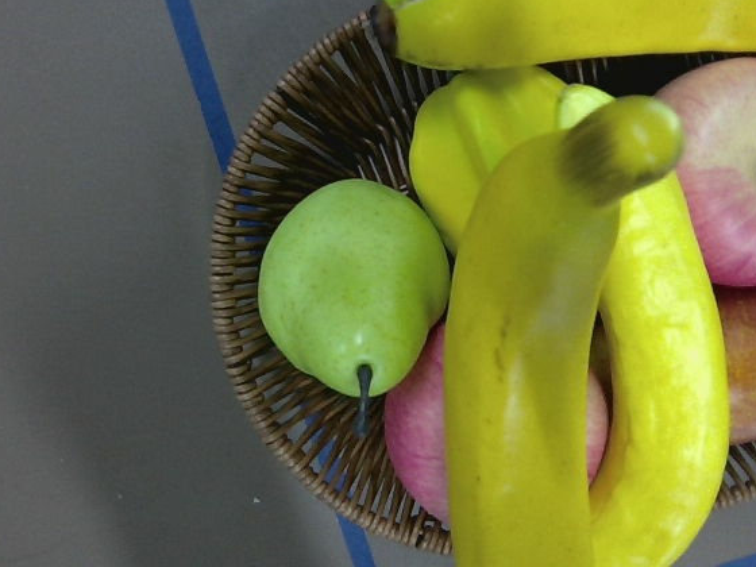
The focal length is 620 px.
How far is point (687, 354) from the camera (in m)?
0.190
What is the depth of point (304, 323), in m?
0.203
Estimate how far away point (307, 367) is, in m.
0.209
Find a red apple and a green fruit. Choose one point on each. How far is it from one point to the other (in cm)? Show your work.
Red apple: at (741, 107), depth ~ 20.3 cm
Green fruit: at (354, 269), depth ~ 20.2 cm
Offset in the image plane ~ 13.7 cm
Depth offset = 20.3 - 20.2 = 0.1 cm
Straight-line distance = sqrt(offset in the image plane**2 + depth offset**2) = sqrt(13.7**2 + 0.1**2) = 13.7 cm
